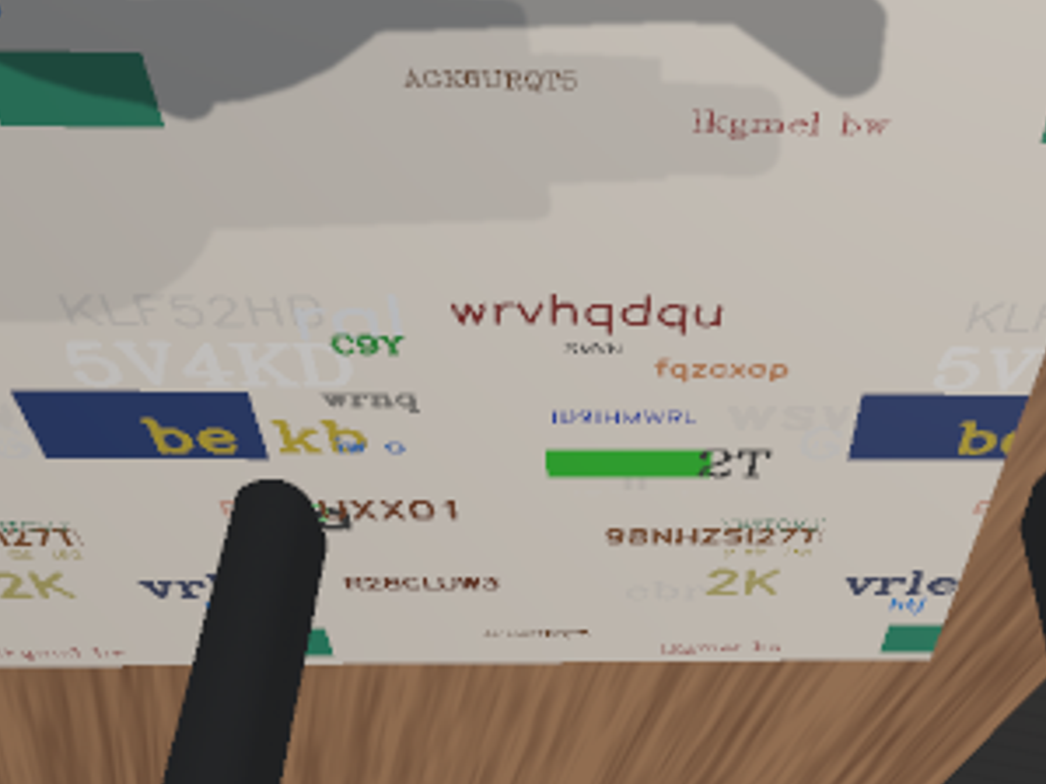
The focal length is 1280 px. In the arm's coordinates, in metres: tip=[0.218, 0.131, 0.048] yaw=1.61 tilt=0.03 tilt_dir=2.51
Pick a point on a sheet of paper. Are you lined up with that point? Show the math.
Sheet of paper: pixel (463, 152)
Spot straight below the gripper: (661, 157)
Error right in the picture ≈ -0.027 m
Error up in the picture ≈ 0.002 m
Picture right, in the arm's axes = (cos(yaw), sin(yaw)) = (cos(1.61), sin(1.61)) = (-0.039, 0.999)
Picture up, in the arm's axes = (-sin(yaw), cos(yaw)) = (-0.999, -0.039)
Move = error right × picture right + error up × picture up = -0.027 × (-0.039, 0.999) + 0.002 × (-0.999, -0.039) = (-0.001, -0.027) m
New position = tip + move = (0.218, 0.131) + (-0.001, -0.027) = (0.217, 0.104) m
Length of the move = √((-0.001)² + (-0.027)²) = 0.027 m
Lined up (within 0.02 m)? 0.027 ≥ 0.02, so no
